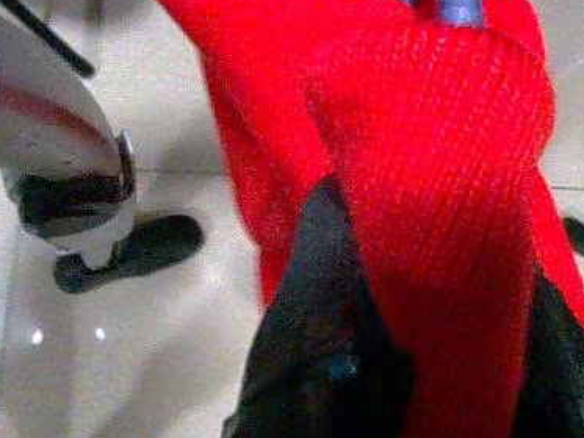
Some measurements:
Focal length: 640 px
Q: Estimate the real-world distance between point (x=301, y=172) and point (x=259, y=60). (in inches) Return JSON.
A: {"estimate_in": 0.9}
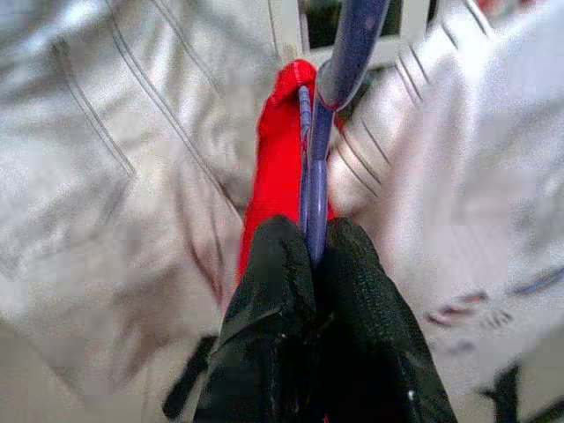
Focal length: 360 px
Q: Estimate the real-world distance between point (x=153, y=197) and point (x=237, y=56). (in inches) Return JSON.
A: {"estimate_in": 7.7}
